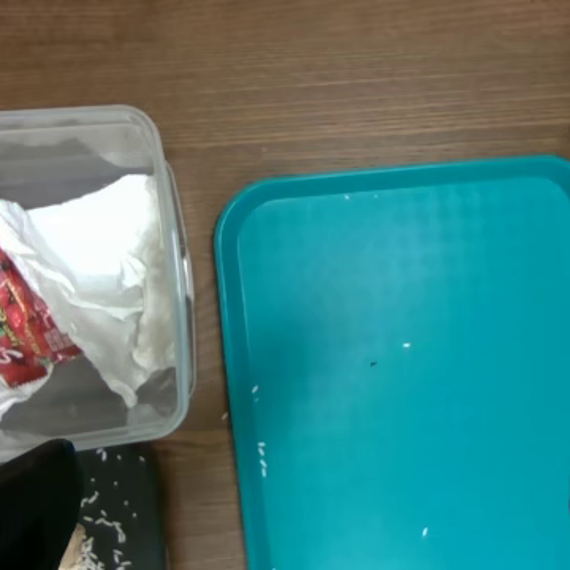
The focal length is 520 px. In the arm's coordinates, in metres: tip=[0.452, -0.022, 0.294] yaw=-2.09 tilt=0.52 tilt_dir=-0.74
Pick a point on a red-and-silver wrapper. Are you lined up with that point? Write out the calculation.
Red-and-silver wrapper: pixel (8, 309)
Where the gripper would land: (278, 350)
Error right in the image ≈ -0.175 m
Error up in the image ≈ 0.028 m
Image right, in the arm's axes = (cos(yaw), sin(yaw)) = (cos(-2.09), sin(-2.09)) = (-0.496, -0.868)
Image up, in the arm's axes = (-sin(yaw), cos(yaw)) = (0.868, -0.496)
Move = error right × image right + error up × image up = -0.175 × (-0.496, -0.868) + 0.028 × (0.868, -0.496) = (0.111, 0.138) m
Goal = tip + move = (0.452, -0.022) + (0.111, 0.138) = (0.563, 0.116) m
Distance to move = √(0.111² + 0.138²) = 0.177 m
Lined up (within 0.02 m)? 0.177 ≥ 0.02, so no
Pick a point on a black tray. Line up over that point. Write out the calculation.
Black tray: pixel (122, 507)
Where the gripper would land: (278, 350)
Error right in the image ≈ -0.109 m
Error up in the image ≈ -0.112 m
Image right, in the arm's axes = (cos(yaw), sin(yaw)) = (cos(-2.09), sin(-2.09)) = (-0.496, -0.868)
Image up, in the arm's axes = (-sin(yaw), cos(yaw)) = (0.868, -0.496)
Move = error right × image right + error up × image up = -0.109 × (-0.496, -0.868) + (-0.112) × (0.868, -0.496) = (-0.043, 0.150) m
Goal = tip + move = (0.452, -0.022) + (-0.043, 0.150) = (0.409, 0.128) m
Distance to move = √((-0.043)² + 0.150²) = 0.156 m
Lined up already (within 0.02 m)? 0.156 ≥ 0.02, so no
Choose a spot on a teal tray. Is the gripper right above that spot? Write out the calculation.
Teal tray: pixel (423, 349)
Where the gripper would land: (278, 350)
Error right in the image ≈ 0.111 m
Error up in the image ≈ 0.001 m
Image right, in the arm's axes = (cos(yaw), sin(yaw)) = (cos(-2.09), sin(-2.09)) = (-0.496, -0.868)
Image up, in the arm's axes = (-sin(yaw), cos(yaw)) = (0.868, -0.496)
Move = error right × image right + error up × image up = 0.111 × (-0.496, -0.868) + 0.001 × (0.868, -0.496) = (-0.054, -0.097) m
Goal = tip + move = (0.452, -0.022) + (-0.054, -0.097) = (0.398, -0.119) m
Distance to move = √((-0.054)² + (-0.097)²) = 0.111 m
Lined up (within 0.02 m)? 0.111 ≥ 0.02, so no
